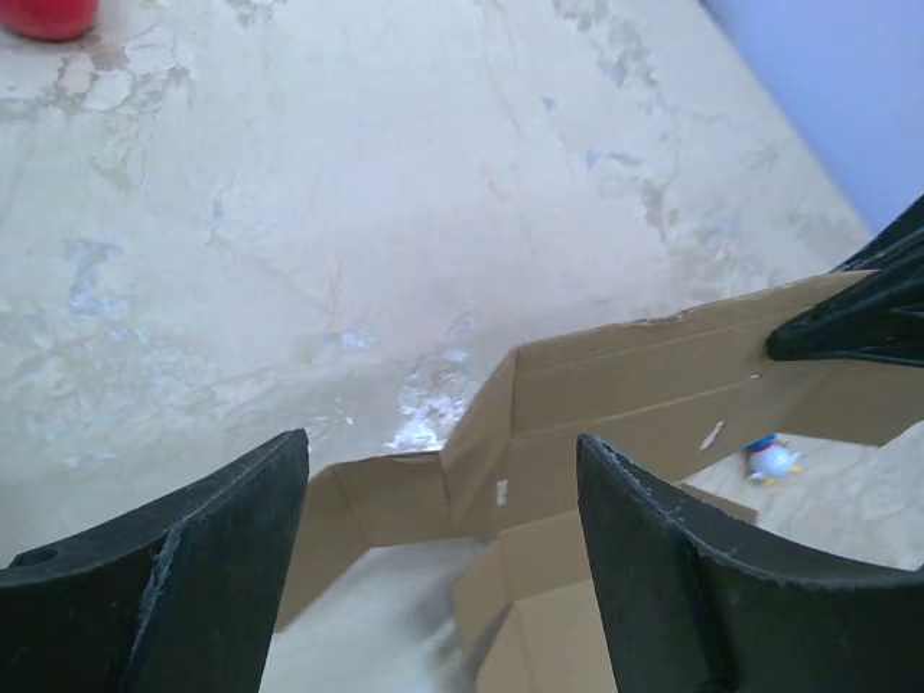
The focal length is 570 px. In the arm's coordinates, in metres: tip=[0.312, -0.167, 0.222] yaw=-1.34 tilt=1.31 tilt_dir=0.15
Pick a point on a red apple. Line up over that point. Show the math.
Red apple: pixel (46, 25)
Spot straight below the gripper: (376, 511)
Gap right in the image ≈ -0.235 m
Gap up in the image ≈ 0.322 m
Image right, in the arm's axes = (cos(yaw), sin(yaw)) = (cos(-1.34), sin(-1.34)) = (0.229, -0.973)
Image up, in the arm's axes = (-sin(yaw), cos(yaw)) = (0.973, 0.229)
Move = gap right · image right + gap up · image up = -0.235 · (0.229, -0.973) + 0.322 · (0.973, 0.229) = (0.259, 0.302) m
Goal = tip + move = (0.312, -0.167) + (0.259, 0.302) = (0.571, 0.135) m
Length of the move = √(0.259² + 0.302²) = 0.398 m
Lined up before moving (within 0.02 m)? 0.398 ≥ 0.02, so no
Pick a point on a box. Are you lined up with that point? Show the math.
Box: pixel (682, 389)
Spot straight below the gripper: (376, 511)
Gap right in the image ≈ 0.103 m
Gap up in the image ≈ 0.039 m
Image right, in the arm's axes = (cos(yaw), sin(yaw)) = (cos(-1.34), sin(-1.34)) = (0.229, -0.973)
Image up, in the arm's axes = (-sin(yaw), cos(yaw)) = (0.973, 0.229)
Move = gap right · image right + gap up · image up = 0.103 · (0.229, -0.973) + 0.039 · (0.973, 0.229) = (0.062, -0.091) m
Goal = tip + move = (0.312, -0.167) + (0.062, -0.091) = (0.374, -0.258) m
Length of the move = √(0.062² + (-0.091)²) = 0.110 m
Lined up (within 0.02 m)? 0.110 ≥ 0.02, so no
